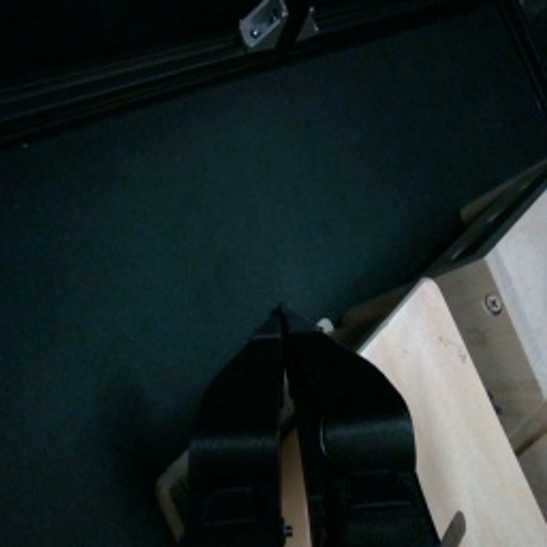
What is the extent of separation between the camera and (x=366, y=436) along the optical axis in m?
0.072

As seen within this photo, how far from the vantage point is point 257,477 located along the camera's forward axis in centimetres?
6.9

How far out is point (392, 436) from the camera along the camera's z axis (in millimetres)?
72

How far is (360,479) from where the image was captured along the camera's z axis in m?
0.071

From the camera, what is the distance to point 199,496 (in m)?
0.069

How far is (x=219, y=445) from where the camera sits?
0.230ft

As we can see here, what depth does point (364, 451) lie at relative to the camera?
7.1 cm
